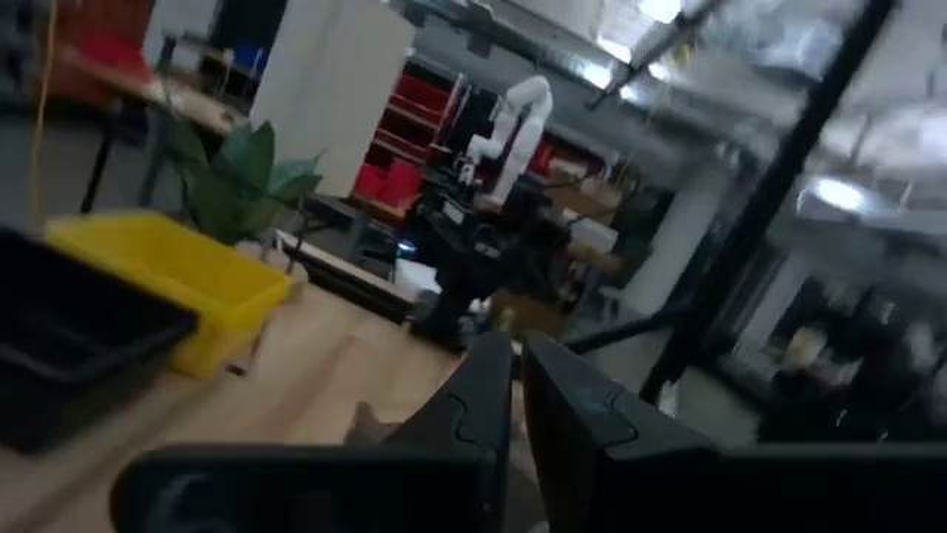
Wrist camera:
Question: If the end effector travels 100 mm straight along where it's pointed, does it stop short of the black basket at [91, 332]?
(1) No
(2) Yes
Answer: 2

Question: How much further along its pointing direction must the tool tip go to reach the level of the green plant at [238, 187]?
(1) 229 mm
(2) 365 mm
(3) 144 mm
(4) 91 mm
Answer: 2

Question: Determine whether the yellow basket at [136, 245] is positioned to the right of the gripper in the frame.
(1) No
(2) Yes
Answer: 1

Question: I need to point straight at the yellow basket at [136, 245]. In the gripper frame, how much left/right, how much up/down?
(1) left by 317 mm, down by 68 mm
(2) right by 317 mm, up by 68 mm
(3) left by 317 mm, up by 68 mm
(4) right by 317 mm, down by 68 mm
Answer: 1

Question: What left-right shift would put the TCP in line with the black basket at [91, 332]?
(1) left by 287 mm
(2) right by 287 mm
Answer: 1

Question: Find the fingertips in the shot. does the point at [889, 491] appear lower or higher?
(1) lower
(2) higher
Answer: 1

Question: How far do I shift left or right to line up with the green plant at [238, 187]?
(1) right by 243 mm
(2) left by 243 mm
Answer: 2

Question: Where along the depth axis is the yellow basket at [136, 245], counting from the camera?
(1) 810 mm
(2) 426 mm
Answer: 2

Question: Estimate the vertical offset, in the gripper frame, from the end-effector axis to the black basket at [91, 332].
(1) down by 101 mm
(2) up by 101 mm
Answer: 1

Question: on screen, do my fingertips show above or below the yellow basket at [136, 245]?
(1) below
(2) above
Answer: 1

